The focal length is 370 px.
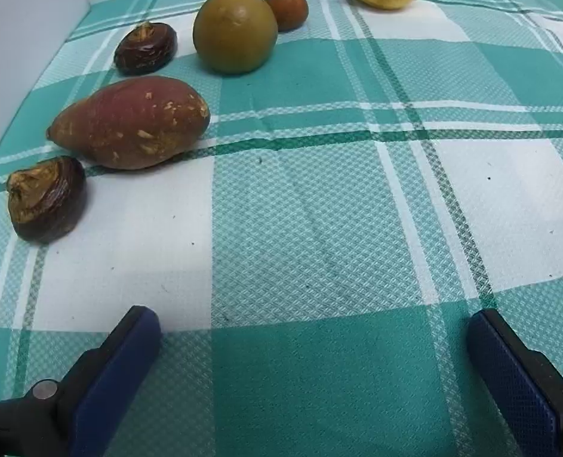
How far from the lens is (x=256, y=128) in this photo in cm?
16.4

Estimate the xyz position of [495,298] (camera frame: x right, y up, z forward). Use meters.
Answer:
(0.073, -0.025, 0.110)

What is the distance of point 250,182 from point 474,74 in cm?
15.2

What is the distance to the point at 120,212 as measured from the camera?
14.4 cm

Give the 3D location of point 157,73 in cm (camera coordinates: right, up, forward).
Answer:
(-7.8, 9.3, 20.4)

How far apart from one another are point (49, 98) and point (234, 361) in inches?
8.51

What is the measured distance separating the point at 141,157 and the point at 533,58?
26.2 cm

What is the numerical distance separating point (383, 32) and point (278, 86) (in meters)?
0.095

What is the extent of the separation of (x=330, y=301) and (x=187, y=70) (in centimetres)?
16.2

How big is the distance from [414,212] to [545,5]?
356 mm

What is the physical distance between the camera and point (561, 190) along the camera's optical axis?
0.134 m

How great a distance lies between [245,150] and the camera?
0.156 m

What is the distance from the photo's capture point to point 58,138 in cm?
14.9

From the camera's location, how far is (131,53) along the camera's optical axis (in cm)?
19.3

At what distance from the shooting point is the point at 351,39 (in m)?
0.209

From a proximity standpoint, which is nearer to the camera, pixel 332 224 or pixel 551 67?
pixel 332 224

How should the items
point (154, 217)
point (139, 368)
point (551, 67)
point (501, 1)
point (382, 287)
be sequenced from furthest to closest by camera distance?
point (501, 1)
point (551, 67)
point (154, 217)
point (382, 287)
point (139, 368)

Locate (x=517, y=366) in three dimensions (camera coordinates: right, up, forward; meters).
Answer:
(0.056, -0.035, 0.072)

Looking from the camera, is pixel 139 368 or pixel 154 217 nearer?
pixel 139 368

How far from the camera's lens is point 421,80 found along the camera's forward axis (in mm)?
181

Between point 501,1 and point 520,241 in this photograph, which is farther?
point 501,1

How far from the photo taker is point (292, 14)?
207 mm

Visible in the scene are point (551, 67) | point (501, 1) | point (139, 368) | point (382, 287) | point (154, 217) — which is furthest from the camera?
point (501, 1)
